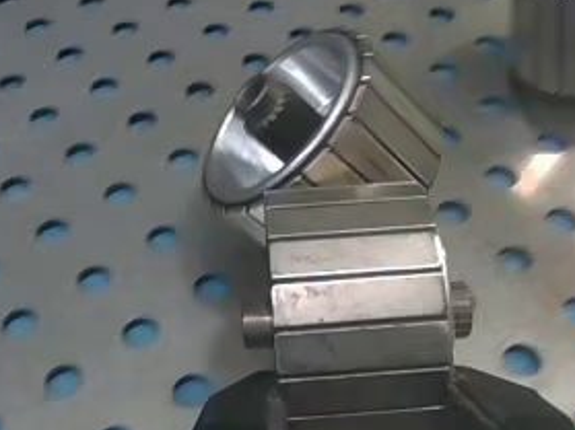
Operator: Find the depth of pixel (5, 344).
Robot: about 0.138 m
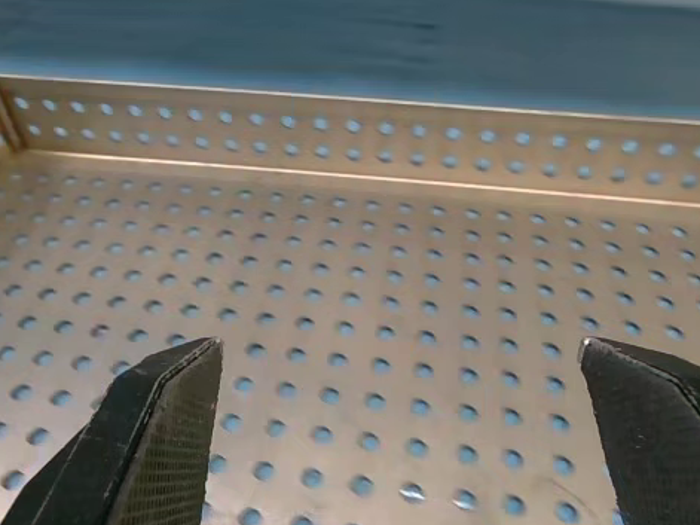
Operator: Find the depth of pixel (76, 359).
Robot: about 0.202 m
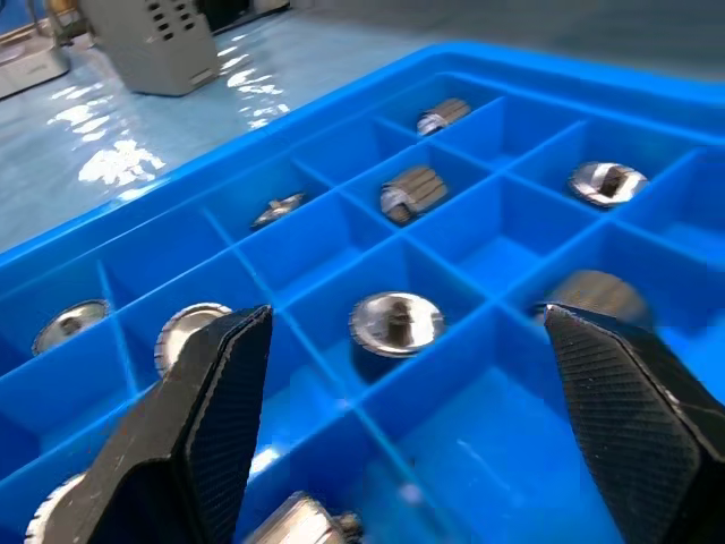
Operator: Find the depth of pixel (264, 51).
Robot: about 0.530 m
